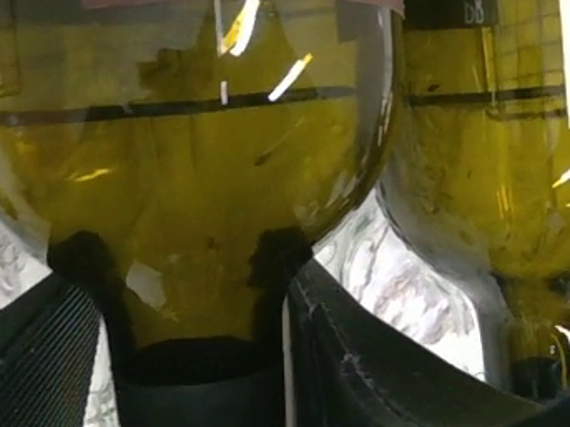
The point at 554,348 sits 16.5 cm from the camera.
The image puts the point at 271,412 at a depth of 11.5 cm.
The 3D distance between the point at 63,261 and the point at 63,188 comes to 1.4 cm.
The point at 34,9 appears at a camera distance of 8.7 cm.
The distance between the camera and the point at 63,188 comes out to 9.7 cm.
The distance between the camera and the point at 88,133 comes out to 9.2 cm.
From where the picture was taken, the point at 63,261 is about 10.6 cm away.
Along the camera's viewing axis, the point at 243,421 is 11.1 cm out.
